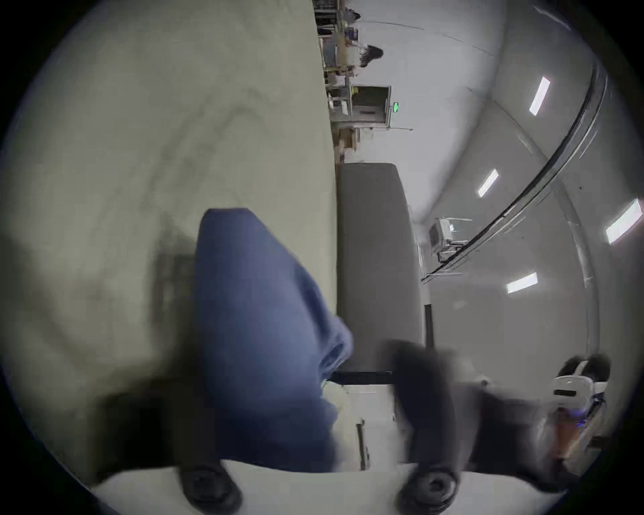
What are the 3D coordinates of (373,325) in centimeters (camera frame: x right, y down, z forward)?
(26.8, 35.4, 94.5)

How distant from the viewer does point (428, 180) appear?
7.34 meters

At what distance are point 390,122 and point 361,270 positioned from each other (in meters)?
6.32

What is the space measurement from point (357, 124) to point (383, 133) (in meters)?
0.99

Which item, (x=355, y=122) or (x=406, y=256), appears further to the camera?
(x=355, y=122)

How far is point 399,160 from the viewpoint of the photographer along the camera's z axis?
6551mm

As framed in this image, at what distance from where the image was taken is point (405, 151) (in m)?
6.06

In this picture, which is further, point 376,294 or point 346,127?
point 346,127

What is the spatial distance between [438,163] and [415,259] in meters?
7.80

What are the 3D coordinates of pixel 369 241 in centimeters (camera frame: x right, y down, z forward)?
(28.1, -10.1, 112.2)

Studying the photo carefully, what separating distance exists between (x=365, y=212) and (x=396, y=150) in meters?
6.67

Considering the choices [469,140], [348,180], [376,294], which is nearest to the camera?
[376,294]

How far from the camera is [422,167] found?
6663 mm

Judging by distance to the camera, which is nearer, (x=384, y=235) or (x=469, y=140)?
(x=384, y=235)

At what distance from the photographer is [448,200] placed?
292.10 inches

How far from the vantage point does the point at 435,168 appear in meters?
6.61

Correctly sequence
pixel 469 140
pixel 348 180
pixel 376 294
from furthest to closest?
pixel 469 140
pixel 348 180
pixel 376 294

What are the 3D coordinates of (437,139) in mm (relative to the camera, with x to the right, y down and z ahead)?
(4195, -4320, 5223)

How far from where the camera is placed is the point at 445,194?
300.77 inches

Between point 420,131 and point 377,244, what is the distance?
21.761 feet

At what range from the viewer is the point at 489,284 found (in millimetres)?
4491

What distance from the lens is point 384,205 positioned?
3.958 feet

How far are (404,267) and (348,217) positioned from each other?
46.7 cm
